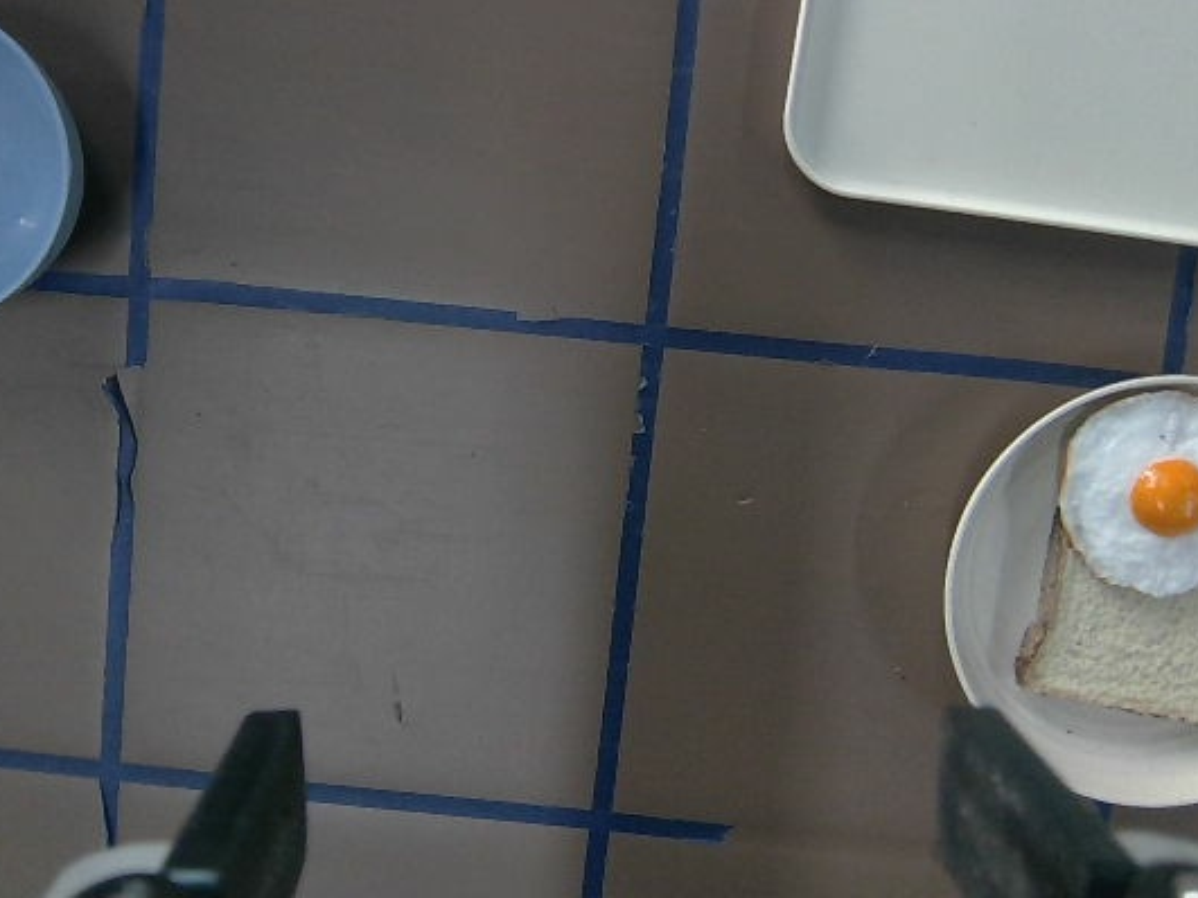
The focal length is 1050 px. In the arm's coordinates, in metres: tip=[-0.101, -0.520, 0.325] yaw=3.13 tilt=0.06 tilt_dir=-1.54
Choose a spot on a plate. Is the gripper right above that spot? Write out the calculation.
Plate: at (1115, 756)
Where the gripper would land: (566, 447)
Offset right in the image ≈ 0.258 m
Offset up in the image ≈ -0.152 m
Image right, in the arm's axes = (cos(yaw), sin(yaw)) = (cos(3.13), sin(3.13)) = (-1.000, 0.012)
Image up, in the arm's axes = (-sin(yaw), cos(yaw)) = (-0.012, -1.000)
Move = offset right × image right + offset up × image up = 0.258 × (-1.000, 0.012) + (-0.152) × (-0.012, -1.000) = (-0.256, 0.155) m
New position = tip + move = (-0.101, -0.520) + (-0.256, 0.155) = (-0.357, -0.365) m
Distance to move = √((-0.256)² + 0.155²) = 0.299 m
Lined up (within 0.02 m)? 0.299 ≥ 0.02, so no
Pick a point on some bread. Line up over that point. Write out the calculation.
Bread: at (1104, 644)
Where the gripper would land: (566, 447)
Offset right in the image ≈ 0.246 m
Offset up in the image ≈ -0.094 m
Image right, in the arm's axes = (cos(yaw), sin(yaw)) = (cos(3.13), sin(3.13)) = (-1.000, 0.012)
Image up, in the arm's axes = (-sin(yaw), cos(yaw)) = (-0.012, -1.000)
Move = offset right × image right + offset up × image up = 0.246 × (-1.000, 0.012) + (-0.094) × (-0.012, -1.000) = (-0.245, 0.097) m
New position = tip + move = (-0.101, -0.520) + (-0.245, 0.097) = (-0.346, -0.423) m
Distance to move = √((-0.245)² + 0.097²) = 0.264 m
Lined up to begin with (within 0.02 m)? 0.264 ≥ 0.02, so no
